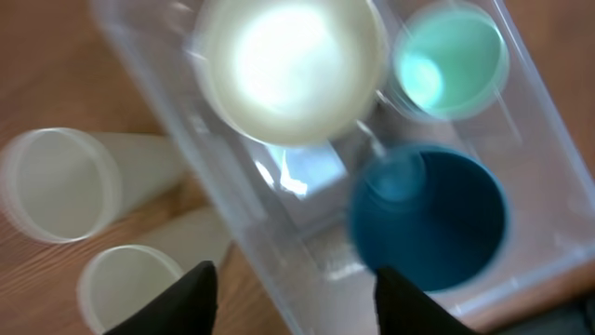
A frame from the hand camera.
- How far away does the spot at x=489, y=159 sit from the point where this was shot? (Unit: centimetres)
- about 36.8 centimetres
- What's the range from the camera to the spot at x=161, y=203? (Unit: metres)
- about 0.406 metres
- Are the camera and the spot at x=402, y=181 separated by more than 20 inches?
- no
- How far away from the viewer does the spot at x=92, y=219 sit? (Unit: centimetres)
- about 24.2 centimetres
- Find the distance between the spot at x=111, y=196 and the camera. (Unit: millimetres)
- about 237 millimetres
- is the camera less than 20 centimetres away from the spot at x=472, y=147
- no
